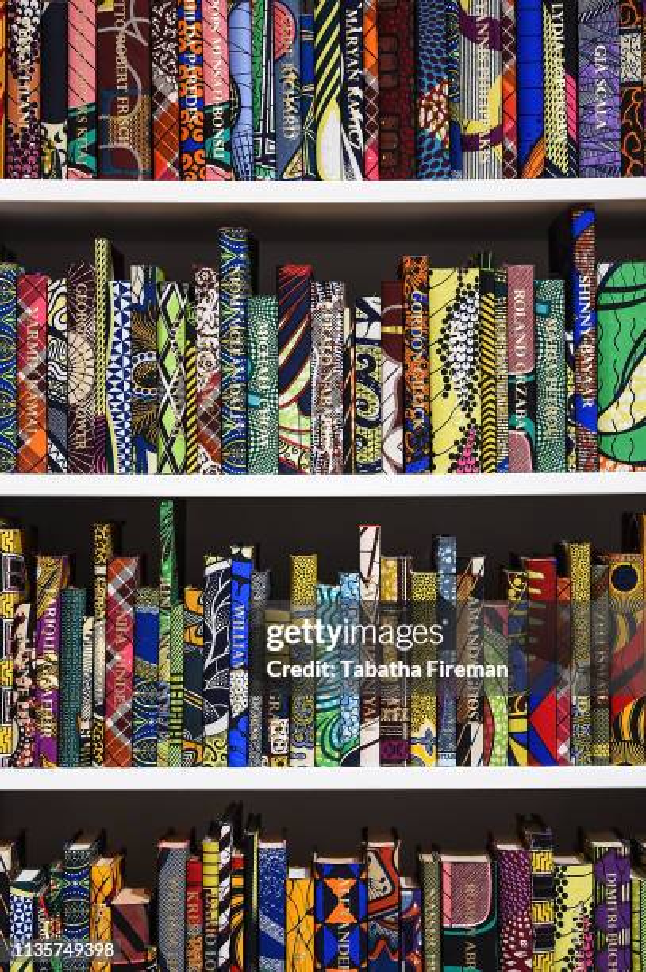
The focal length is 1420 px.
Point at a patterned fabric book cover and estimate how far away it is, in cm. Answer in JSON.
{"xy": [294, 369], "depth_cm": 163.7}
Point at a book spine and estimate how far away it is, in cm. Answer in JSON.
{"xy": [235, 347], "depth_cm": 163.4}
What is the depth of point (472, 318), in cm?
163.1
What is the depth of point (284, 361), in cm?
163.8
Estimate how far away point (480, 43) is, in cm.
163.8
